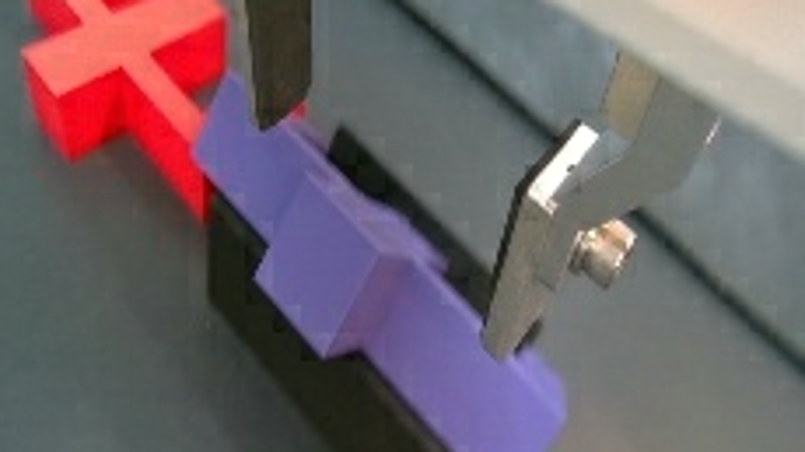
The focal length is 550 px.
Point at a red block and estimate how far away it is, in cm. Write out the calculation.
Pixel: (120, 57)
Opposite edges: (26, 64), (222, 64)
Span in pixels = 222 - 26 = 196 px
Physical span ~ 10.2 cm
Distance from the camera = focal length * physical span / span in pixels = 550 * 10.2 / 196 = 28.6 cm
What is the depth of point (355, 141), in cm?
26.5
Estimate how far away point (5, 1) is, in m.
0.32
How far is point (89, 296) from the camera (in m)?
0.24
